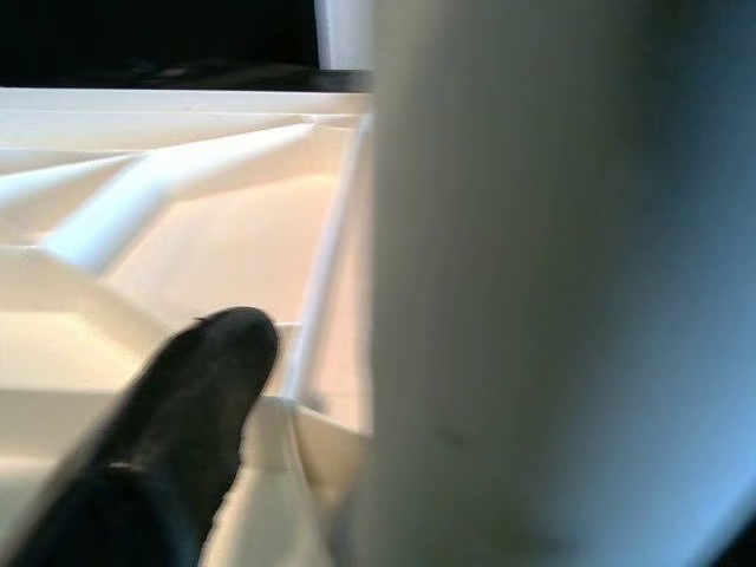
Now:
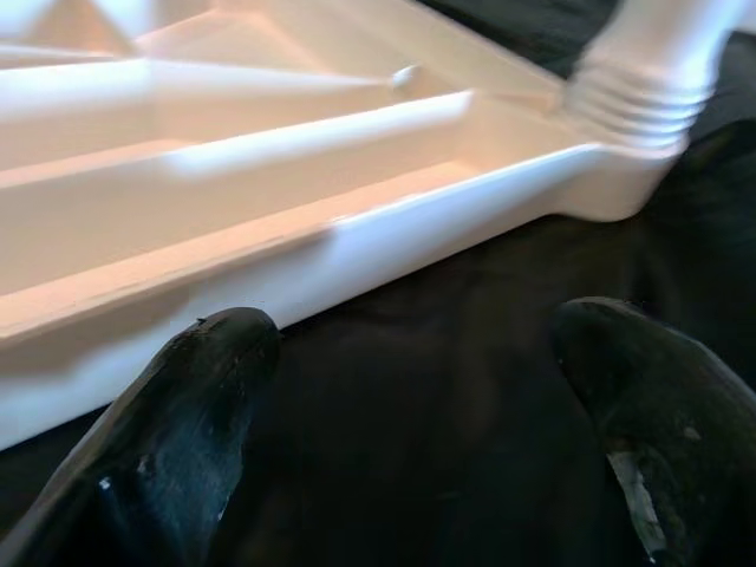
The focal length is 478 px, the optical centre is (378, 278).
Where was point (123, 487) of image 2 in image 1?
on the gripper
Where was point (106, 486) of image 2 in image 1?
on the gripper
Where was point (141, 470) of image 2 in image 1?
on the gripper
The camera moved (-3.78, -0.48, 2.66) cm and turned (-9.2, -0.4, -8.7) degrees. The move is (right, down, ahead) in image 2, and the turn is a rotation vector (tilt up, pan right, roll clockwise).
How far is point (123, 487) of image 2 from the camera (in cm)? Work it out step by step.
Match in image 1: it moves with the camera, so can't triangulate
Depth by eye ~ 5.5 cm
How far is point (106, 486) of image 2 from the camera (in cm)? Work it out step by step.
Match in image 1: it moves with the camera, so can't triangulate
Depth by eye ~ 5.5 cm
